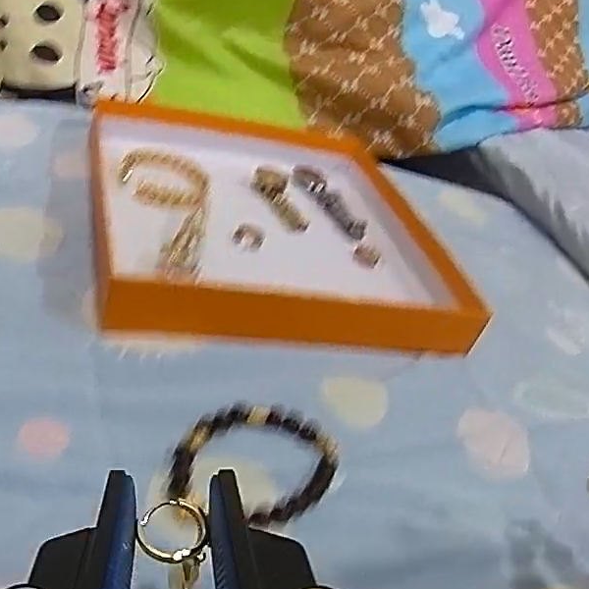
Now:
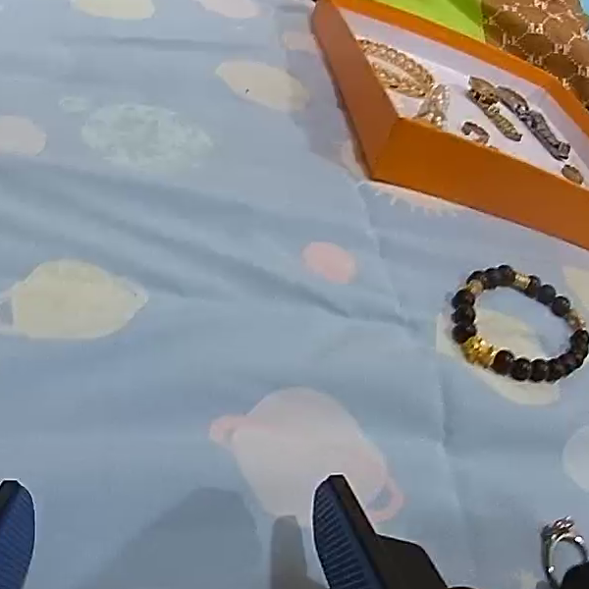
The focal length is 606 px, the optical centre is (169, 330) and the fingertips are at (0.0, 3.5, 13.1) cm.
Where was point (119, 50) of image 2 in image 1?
out of view
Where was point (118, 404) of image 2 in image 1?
out of view
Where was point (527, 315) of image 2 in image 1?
[263, 452]
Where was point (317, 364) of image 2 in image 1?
[11, 552]
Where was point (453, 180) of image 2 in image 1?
[187, 319]
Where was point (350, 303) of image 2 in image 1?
[59, 480]
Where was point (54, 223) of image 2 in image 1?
out of view
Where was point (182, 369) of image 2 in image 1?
out of view
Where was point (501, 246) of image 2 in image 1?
[243, 378]
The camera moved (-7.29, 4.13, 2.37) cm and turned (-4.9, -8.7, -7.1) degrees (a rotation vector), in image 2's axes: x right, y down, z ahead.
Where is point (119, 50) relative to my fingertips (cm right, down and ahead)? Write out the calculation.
Same point in image 1: out of view, so can't triangulate
Estimated depth ≈ 28.4 cm
Right of the camera ≈ -2.5 cm
Down from the camera ≈ -14.2 cm
Offset = (right, down, depth) − fingertips = (-2.5, -14.2, 28.4) − (0.0, 3.5, 13.1) = (-2.5, -17.7, 15.3) cm
Between the fingers? no
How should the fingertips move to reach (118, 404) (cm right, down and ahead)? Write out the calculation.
Same point in image 1: out of view, so can't triangulate
Estimated depth ≈ 15.2 cm
Right of the camera = (x − centre x) × depth ÷ focal length = (118 − 169) × 15.2 ÷ 606 = -1.3 cm
Down from the camera = (y − centre y) × depth ÷ focal length = (404 − 330) × 15.2 ÷ 606 = 1.9 cm
Offset = (right, down, depth) − fingertips = (-1.3, 1.9, 15.2) − (0.0, 3.5, 13.1) = (-1.3, -1.6, 2.1) cm
Between the fingers? no
